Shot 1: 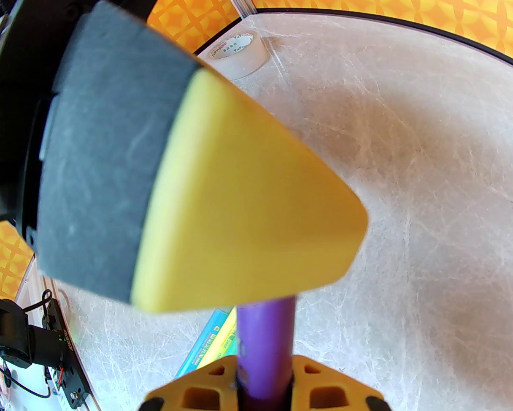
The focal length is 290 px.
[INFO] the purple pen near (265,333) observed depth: 6 centimetres
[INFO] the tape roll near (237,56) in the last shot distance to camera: 38 centimetres
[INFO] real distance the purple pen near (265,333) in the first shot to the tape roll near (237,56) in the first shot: 41 centimetres
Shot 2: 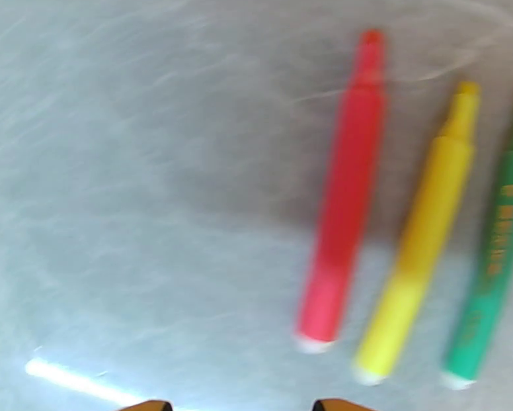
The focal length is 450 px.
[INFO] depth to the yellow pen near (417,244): 15 centimetres
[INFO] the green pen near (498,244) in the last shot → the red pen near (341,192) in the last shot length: 7 centimetres
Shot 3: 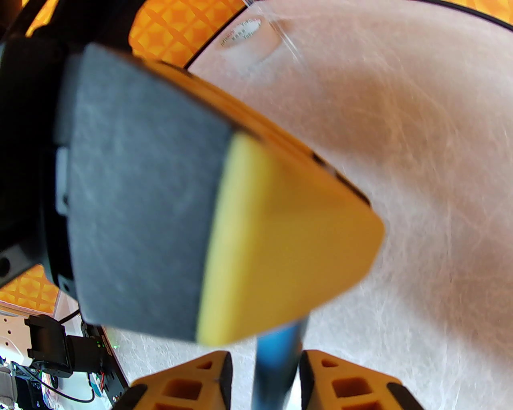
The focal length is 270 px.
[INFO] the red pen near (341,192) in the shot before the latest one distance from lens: 16 centimetres
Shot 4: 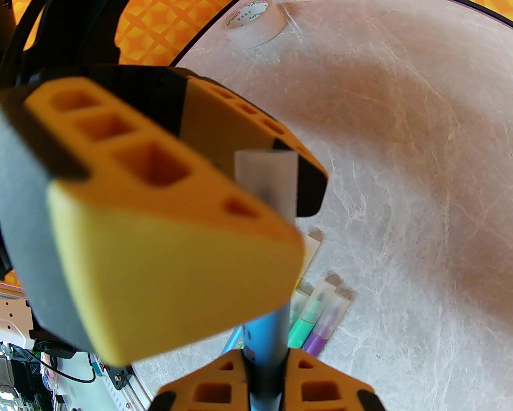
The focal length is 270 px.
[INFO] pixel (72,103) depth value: 4 centimetres
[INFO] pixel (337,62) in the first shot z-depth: 35 centimetres
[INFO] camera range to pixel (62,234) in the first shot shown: 4 centimetres
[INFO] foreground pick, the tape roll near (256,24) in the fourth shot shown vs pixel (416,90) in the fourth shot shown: Pixel (416,90) in the fourth shot shown
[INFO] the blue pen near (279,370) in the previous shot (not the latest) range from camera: 8 centimetres
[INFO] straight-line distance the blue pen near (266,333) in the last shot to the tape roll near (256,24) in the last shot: 38 centimetres
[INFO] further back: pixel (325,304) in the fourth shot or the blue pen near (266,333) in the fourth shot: Pixel (325,304) in the fourth shot
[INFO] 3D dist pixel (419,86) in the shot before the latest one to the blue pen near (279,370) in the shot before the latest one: 27 centimetres
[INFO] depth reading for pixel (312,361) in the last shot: 8 centimetres
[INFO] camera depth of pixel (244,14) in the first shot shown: 59 centimetres
